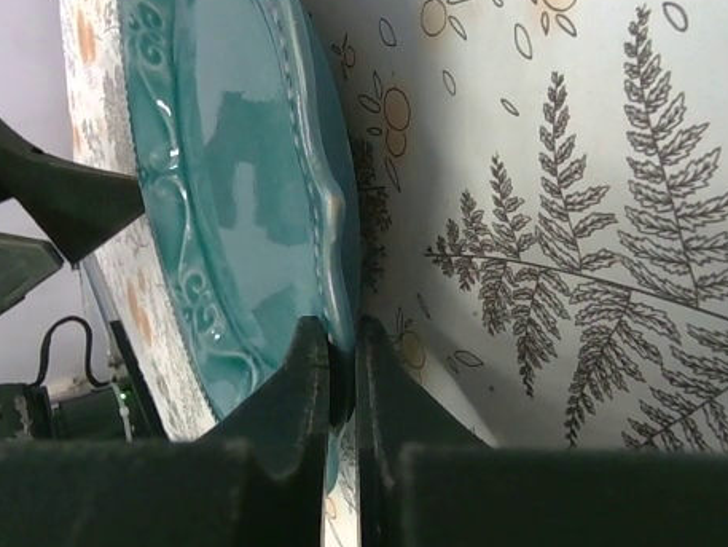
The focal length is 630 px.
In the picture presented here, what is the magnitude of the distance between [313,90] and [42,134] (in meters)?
0.65

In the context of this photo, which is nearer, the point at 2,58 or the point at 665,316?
the point at 665,316

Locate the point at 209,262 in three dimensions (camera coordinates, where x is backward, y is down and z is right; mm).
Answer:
(-256, -5, -63)

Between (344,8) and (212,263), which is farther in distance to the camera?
(212,263)

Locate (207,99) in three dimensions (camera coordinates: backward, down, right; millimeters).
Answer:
(-225, -63, -57)

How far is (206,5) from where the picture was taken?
0.21 metres

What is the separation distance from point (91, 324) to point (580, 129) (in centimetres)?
78.5

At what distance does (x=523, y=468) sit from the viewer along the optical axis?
0.03 meters

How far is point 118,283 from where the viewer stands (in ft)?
1.78

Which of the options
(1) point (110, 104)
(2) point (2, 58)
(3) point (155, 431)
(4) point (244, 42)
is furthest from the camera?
(2) point (2, 58)

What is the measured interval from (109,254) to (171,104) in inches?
13.76

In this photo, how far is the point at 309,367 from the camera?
4.22 inches

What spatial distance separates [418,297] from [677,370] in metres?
0.07

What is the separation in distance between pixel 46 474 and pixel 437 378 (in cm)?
12.7

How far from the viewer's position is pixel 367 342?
0.12 meters

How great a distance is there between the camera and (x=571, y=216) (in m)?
0.11

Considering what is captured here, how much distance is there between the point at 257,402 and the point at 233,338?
0.519ft

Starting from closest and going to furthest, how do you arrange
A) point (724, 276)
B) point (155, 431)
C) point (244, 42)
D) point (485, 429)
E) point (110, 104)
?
point (724, 276), point (485, 429), point (244, 42), point (110, 104), point (155, 431)

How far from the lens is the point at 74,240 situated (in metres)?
0.35

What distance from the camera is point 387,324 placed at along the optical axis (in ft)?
0.56

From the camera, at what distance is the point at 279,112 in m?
0.18

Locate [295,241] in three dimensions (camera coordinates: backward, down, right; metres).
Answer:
(-0.190, -0.010, -0.021)

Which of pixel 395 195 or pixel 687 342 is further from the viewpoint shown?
pixel 395 195
